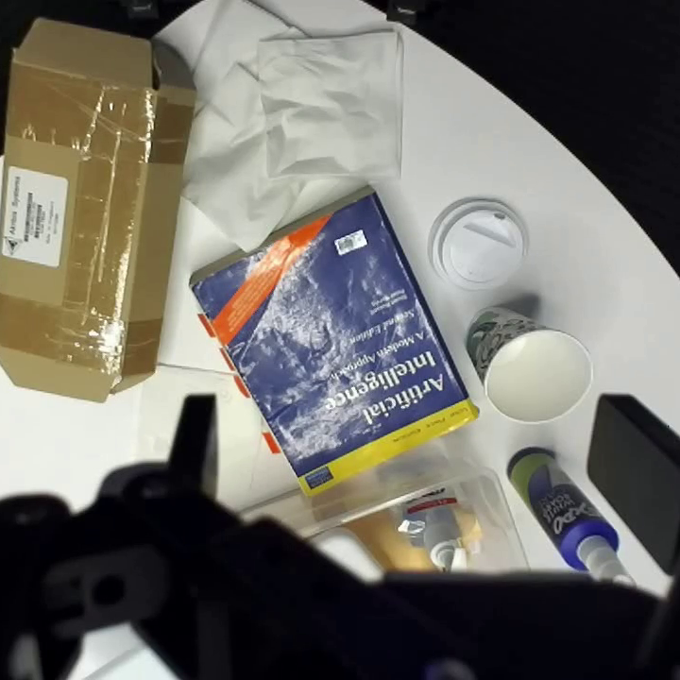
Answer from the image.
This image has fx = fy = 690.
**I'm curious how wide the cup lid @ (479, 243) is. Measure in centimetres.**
That'd be about 8.6 centimetres.

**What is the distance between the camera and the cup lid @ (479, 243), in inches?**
Somewhere near 24.9 inches.

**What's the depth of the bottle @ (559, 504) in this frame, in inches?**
Depth: 24.4 inches.

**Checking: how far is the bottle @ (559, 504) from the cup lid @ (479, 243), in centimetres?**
It comes to 24.6 centimetres.

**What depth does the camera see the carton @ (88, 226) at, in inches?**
It's roughly 22.8 inches from the lens.

